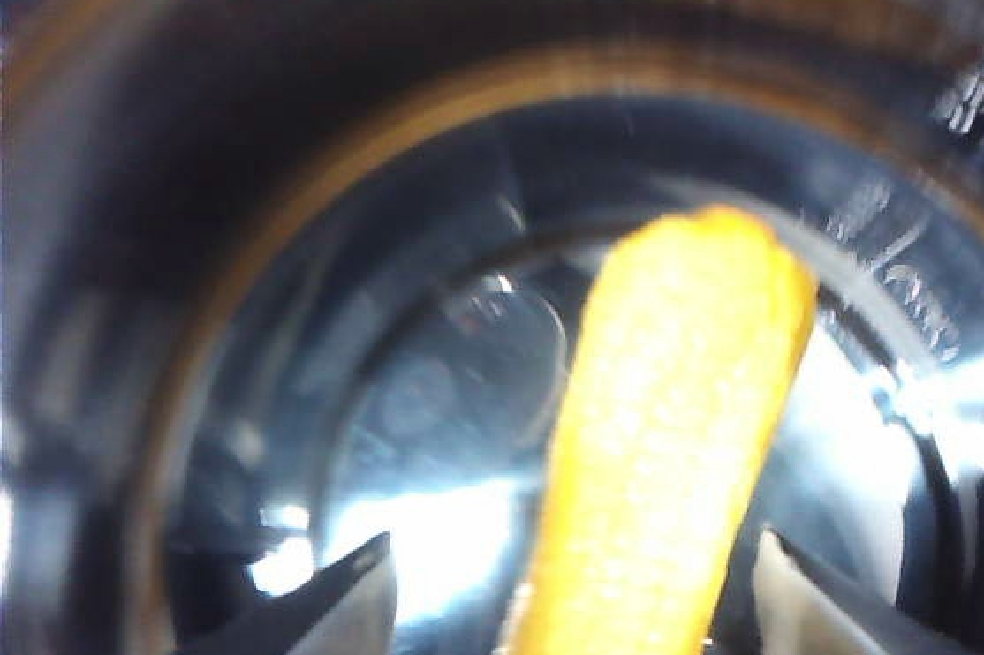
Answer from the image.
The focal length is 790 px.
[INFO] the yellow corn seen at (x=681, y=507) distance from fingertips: 0.022 m
